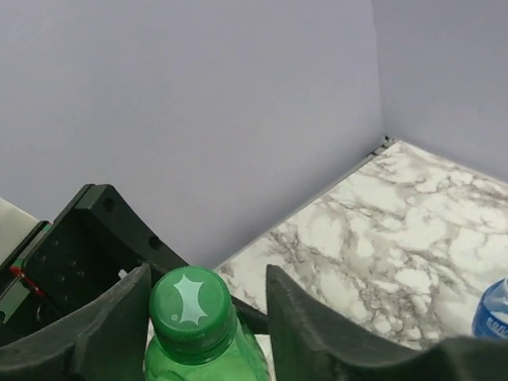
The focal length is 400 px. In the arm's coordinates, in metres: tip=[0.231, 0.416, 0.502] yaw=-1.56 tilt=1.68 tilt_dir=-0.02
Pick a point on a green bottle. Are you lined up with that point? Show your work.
Green bottle: pixel (196, 315)
Where the gripper would land if lowered vertically: (241, 334)
Error right in the picture ~ -0.002 m
Error up in the picture ~ -0.019 m (as if seen from straight overhead; perspective puts the point's pixel above the landing spot)
Picture right, in the arm's axes = (cos(yaw), sin(yaw)) = (cos(-1.56), sin(-1.56)) = (0.011, -1.000)
Picture up, in the arm's axes = (-sin(yaw), cos(yaw)) = (1.000, 0.011)
Move = error right * picture right + error up * picture up = -0.002 * (0.011, -1.000) + (-0.019) * (1.000, 0.011) = (-0.019, 0.002) m
Target = tip + move = (0.231, 0.416) + (-0.019, 0.002) = (0.212, 0.418) m
Length of the move = sqrt((-0.019)**2 + 0.002**2) = 0.019 m
Lined up (within 0.02 m)? 0.019 < 0.02, so yes
